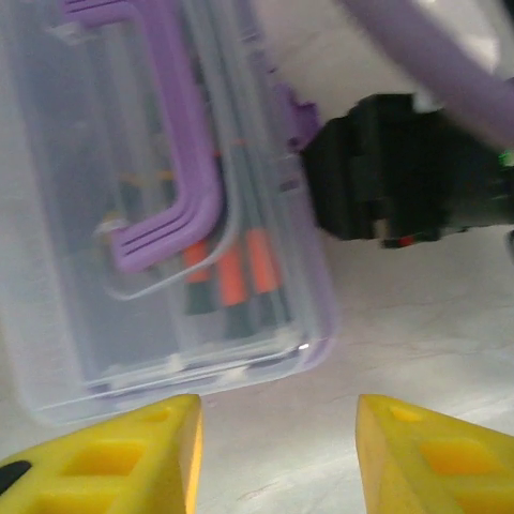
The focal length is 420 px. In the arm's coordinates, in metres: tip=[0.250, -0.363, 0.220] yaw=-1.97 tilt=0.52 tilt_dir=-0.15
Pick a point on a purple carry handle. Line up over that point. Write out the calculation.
Purple carry handle: pixel (191, 145)
Where the gripper would land: (311, 343)
Error right in the image ≈ -0.053 m
Error up in the image ≈ 0.093 m
Image right, in the arm's axes = (cos(yaw), sin(yaw)) = (cos(-1.97), sin(-1.97)) = (-0.389, -0.921)
Image up, in the arm's axes = (-sin(yaw), cos(yaw)) = (0.921, -0.389)
Move = error right × image right + error up × image up = -0.053 × (-0.389, -0.921) + 0.093 × (0.921, -0.389) = (0.106, 0.013) m
Goal = tip + move = (0.250, -0.363) + (0.106, 0.013) = (0.356, -0.350) m
Length of the move = √(0.106² + 0.013²) = 0.107 m
Lined up to begin with (within 0.02 m)? 0.107 ≥ 0.02, so no
